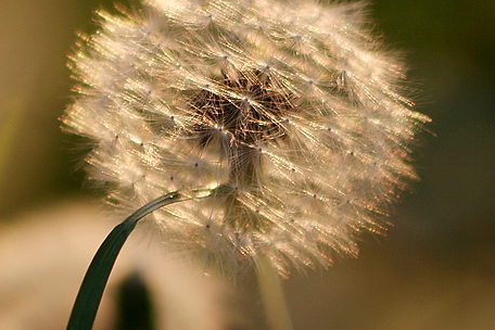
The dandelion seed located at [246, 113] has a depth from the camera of 89 mm.
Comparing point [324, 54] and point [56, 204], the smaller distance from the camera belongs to point [324, 54].
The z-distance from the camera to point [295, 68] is 91 mm.
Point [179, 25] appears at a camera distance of 95 mm.
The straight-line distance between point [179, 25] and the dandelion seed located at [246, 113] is 16 mm.
